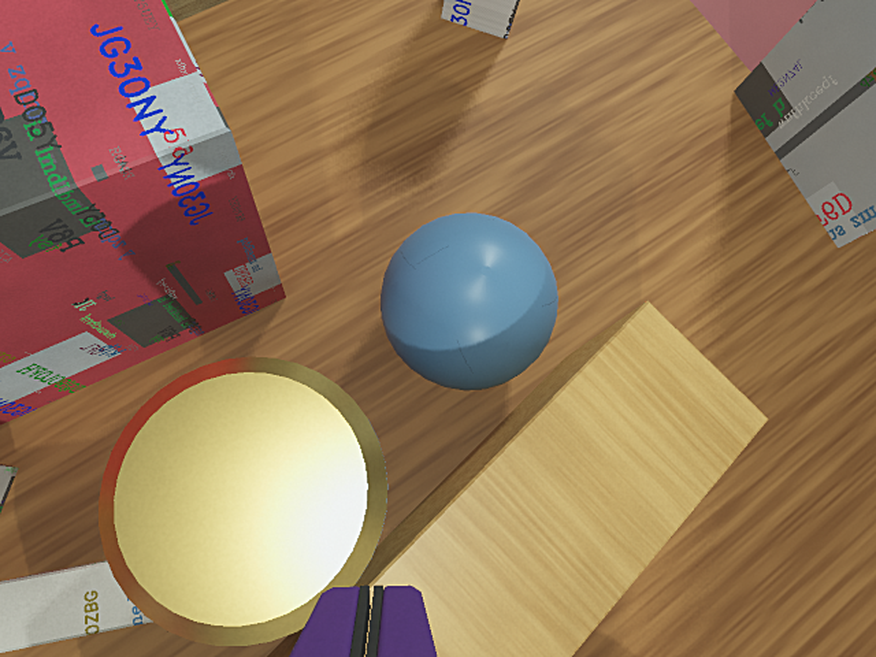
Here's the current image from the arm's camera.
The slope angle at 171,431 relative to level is 0 deg.
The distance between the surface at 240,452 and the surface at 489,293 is 4 inches.
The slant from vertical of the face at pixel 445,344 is 40 deg.
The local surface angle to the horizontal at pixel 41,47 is 0 deg.
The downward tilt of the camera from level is 73 deg.
